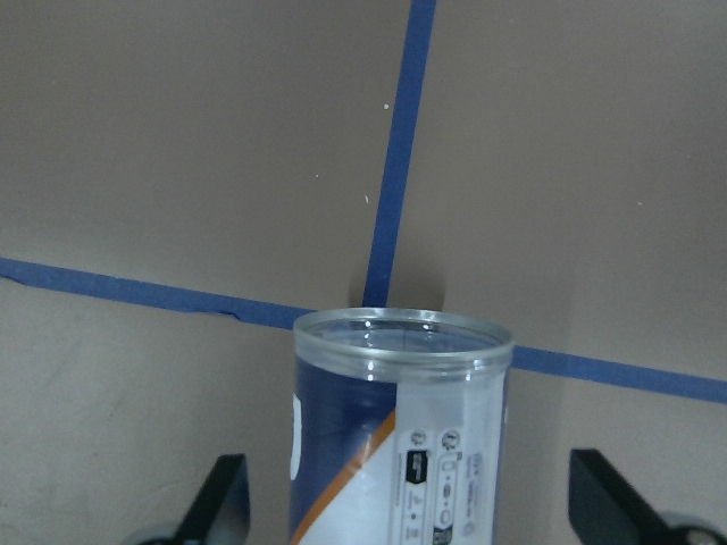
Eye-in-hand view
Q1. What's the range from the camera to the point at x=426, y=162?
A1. Roughly 22.4 centimetres.

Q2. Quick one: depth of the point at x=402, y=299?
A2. The point at x=402, y=299 sits about 22.7 centimetres away.

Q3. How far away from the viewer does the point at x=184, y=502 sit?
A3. Estimated at 23.2 centimetres.

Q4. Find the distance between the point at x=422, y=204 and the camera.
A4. I'd say 22.5 centimetres.

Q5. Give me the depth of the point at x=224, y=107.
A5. Maybe 22.1 centimetres.

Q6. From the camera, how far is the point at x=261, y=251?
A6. I'd estimate 22.5 centimetres.

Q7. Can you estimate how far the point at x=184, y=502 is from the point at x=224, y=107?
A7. It's about 17.2 centimetres.

